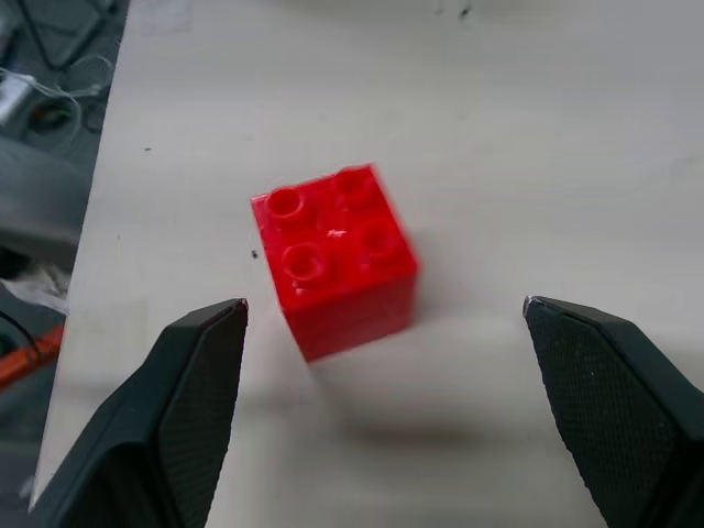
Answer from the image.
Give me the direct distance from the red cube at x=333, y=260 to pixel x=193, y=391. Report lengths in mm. Just about 40 mm.
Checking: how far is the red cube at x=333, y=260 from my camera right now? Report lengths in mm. Roughly 94 mm.
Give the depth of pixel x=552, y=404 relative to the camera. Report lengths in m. The camera is 0.090 m from pixel x=552, y=404.
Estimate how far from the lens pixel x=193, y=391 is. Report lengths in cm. It's roughly 6.7 cm from the lens.
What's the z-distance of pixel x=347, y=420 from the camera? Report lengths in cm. Roughly 10.8 cm from the viewpoint.
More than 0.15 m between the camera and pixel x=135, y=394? no
